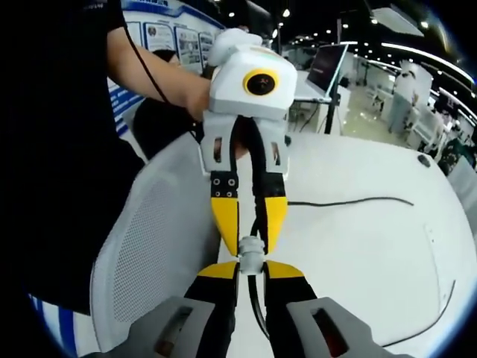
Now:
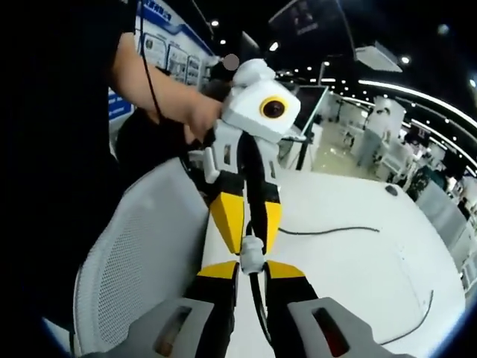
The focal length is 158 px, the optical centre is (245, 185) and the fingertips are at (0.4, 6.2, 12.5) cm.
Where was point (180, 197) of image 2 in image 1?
[197, 172]
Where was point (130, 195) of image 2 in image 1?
[141, 179]
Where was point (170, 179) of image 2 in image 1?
[182, 155]
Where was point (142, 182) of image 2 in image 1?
[153, 163]
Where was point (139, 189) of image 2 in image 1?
[150, 171]
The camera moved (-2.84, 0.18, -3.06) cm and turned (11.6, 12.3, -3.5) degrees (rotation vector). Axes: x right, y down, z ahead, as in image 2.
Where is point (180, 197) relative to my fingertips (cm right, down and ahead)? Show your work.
In image 1: (197, 172)
Lens distortion: too large to triangulate
Depth by eye ≈ 33.5 cm
Right of the camera ≈ -14.7 cm
Down from the camera ≈ 2.7 cm
From the fingertips = (right, down, depth) − fingertips = (-14.7, 2.7, 33.5) − (0.4, 6.2, 12.5) = (-15.1, -3.5, 21.0) cm
If I closed now, would that point be between the fingertips? no
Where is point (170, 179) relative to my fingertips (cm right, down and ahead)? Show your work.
In image 1: (182, 155)
Lens distortion: too large to triangulate
Depth by eye ≈ 30.9 cm
Right of the camera ≈ -16.1 cm
Down from the camera ≈ -1.3 cm
From the fingertips = (right, down, depth) − fingertips = (-16.1, -1.3, 30.9) − (0.4, 6.2, 12.5) = (-16.5, -7.5, 18.4) cm
If I closed now, would that point be between the fingertips? no
